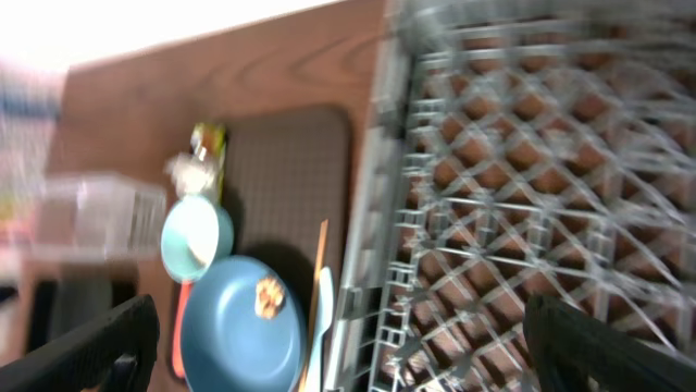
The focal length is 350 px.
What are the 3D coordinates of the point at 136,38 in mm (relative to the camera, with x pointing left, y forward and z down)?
(424, 712, -317)

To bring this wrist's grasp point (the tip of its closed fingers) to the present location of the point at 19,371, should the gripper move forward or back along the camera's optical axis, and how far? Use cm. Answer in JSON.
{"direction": "back", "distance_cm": 3.9}

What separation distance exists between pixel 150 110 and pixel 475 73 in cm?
61.5

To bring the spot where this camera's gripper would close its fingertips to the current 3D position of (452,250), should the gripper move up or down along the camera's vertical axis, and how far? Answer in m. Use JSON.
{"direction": "down", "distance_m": 0.026}

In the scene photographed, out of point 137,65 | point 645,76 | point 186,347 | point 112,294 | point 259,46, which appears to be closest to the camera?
point 645,76

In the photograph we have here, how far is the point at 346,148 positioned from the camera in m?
0.47

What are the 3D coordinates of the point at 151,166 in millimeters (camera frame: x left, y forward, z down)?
(366, 667, -53)

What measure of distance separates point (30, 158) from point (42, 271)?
28.1 centimetres

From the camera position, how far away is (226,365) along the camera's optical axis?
0.50 m

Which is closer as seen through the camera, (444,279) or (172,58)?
(444,279)

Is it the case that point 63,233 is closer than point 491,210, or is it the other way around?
point 491,210

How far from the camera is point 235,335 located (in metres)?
0.50

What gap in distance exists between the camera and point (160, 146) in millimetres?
665

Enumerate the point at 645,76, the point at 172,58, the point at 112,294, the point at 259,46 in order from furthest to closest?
the point at 172,58 → the point at 112,294 → the point at 259,46 → the point at 645,76

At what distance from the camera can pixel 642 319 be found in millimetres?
297

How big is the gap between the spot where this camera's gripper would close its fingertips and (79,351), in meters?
0.06

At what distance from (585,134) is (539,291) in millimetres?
160

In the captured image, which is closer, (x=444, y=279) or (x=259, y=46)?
(x=444, y=279)

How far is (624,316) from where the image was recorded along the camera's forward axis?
11.99 inches

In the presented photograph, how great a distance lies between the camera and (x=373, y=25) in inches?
19.38

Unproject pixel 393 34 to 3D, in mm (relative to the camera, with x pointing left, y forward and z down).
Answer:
(-50, 364, -165)

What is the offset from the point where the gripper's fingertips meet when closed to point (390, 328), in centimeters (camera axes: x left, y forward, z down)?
(-5.2, 29.8, 11.4)

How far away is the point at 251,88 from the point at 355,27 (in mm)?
195

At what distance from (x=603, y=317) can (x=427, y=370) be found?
177 millimetres

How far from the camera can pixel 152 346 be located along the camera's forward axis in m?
0.08

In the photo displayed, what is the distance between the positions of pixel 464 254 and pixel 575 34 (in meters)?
0.25

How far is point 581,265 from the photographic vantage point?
1.069 feet
